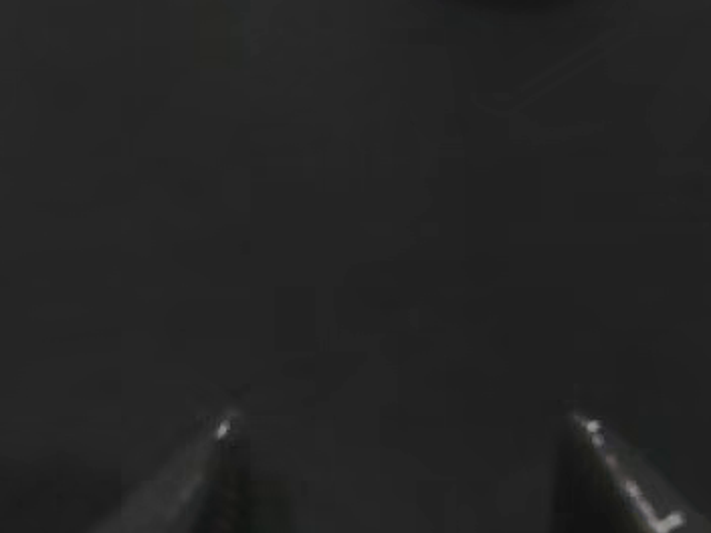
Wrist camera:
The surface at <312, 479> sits 28.7 cm from the camera.
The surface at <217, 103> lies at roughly 35.8 cm from the camera.
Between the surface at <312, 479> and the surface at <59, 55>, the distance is 19.0 cm.
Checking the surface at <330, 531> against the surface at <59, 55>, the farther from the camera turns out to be the surface at <59, 55>.
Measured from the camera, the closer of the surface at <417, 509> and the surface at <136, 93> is the surface at <417, 509>.
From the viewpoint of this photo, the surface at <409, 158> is 34.4 cm away.
